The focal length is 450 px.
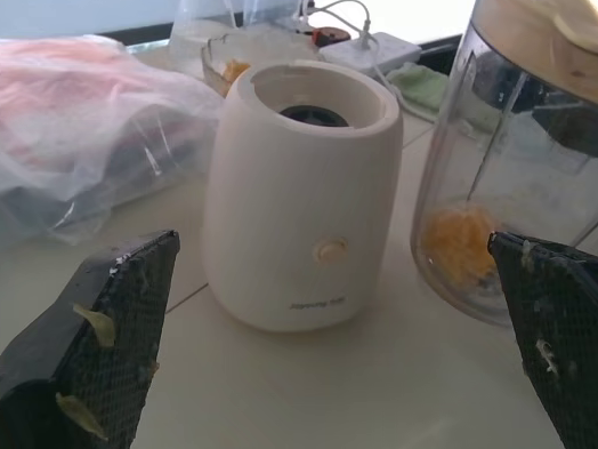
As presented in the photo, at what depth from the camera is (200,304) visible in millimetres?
323

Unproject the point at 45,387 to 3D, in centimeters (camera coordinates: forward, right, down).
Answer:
(5.5, -3.1, 2.0)

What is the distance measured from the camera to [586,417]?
0.072 metres

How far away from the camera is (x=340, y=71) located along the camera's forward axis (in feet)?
0.979

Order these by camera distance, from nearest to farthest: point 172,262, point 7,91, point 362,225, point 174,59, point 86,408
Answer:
point 86,408 → point 172,262 → point 362,225 → point 7,91 → point 174,59

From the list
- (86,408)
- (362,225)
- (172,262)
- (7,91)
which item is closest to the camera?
(86,408)

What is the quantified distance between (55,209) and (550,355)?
30.6cm

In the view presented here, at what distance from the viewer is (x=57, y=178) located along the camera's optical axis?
0.307 metres

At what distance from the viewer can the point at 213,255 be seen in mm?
296

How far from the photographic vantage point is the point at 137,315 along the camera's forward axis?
7.7cm

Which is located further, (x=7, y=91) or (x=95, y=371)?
(x=7, y=91)

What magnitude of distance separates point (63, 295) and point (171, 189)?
353 mm

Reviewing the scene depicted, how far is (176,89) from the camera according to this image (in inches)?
15.75

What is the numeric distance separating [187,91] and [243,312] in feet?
0.706

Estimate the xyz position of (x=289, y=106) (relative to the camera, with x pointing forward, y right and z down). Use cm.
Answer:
(29.0, -0.7, -7.6)

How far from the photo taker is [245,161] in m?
0.251

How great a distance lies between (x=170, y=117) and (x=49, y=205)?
0.396ft

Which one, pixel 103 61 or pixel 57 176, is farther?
pixel 103 61

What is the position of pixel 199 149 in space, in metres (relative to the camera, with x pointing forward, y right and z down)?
(0.393, -0.088, -0.066)

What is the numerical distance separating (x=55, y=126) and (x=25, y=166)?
0.047 meters

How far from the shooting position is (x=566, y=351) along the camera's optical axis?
0.249 feet

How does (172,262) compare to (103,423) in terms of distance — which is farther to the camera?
(172,262)

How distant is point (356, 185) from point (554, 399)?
179 millimetres
